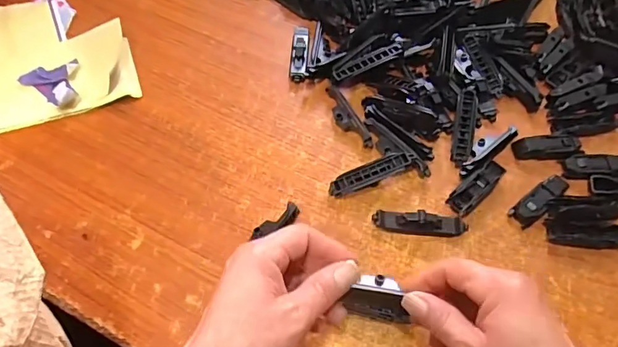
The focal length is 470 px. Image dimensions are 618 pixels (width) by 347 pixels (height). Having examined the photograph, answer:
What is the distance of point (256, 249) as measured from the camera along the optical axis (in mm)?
301

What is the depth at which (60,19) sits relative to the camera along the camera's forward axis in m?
0.53

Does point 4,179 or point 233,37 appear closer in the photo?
point 4,179

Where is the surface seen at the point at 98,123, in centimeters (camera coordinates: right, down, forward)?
(-21.2, -5.1, 46.9)

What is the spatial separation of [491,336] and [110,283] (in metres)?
0.29

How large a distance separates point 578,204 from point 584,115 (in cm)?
11.3

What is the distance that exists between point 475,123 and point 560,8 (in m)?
0.22

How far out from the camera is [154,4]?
1.835ft

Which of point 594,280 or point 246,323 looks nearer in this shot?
point 246,323

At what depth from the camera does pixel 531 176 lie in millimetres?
446

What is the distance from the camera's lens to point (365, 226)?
0.42 m

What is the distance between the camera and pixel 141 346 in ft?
1.19

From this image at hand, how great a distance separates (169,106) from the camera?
479mm

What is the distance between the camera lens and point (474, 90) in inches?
18.15

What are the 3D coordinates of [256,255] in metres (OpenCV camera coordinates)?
(-0.034, 0.052, 0.298)

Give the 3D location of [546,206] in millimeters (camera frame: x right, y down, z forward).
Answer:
(212, 29, 416)

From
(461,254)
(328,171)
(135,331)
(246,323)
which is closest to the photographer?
(246,323)

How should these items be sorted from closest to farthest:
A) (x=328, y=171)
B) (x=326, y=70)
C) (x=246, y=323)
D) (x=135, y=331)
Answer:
(x=246, y=323) < (x=135, y=331) < (x=328, y=171) < (x=326, y=70)

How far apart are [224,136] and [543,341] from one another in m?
0.32

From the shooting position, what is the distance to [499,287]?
28.7 centimetres

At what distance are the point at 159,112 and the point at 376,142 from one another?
8.69 inches

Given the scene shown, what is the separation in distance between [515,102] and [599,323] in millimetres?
226

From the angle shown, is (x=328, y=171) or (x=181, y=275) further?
(x=328, y=171)
